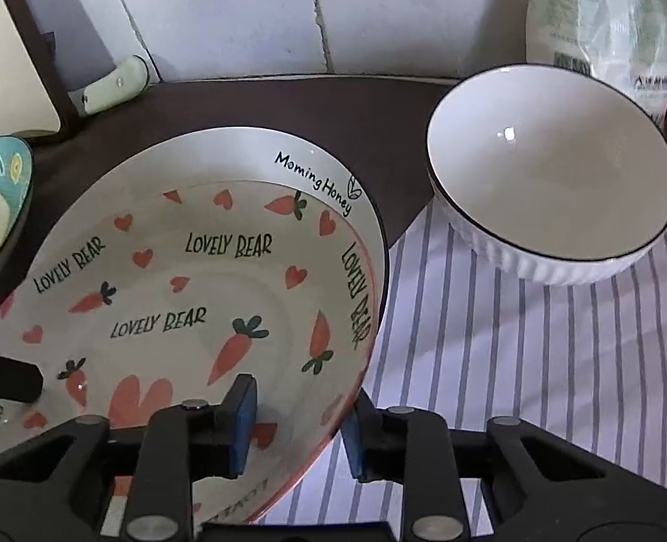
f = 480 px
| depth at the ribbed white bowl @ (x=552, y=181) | 0.221 m |
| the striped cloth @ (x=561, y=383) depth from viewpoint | 0.191 m |
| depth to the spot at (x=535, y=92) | 0.212 m |
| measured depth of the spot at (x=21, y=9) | 0.254 m |
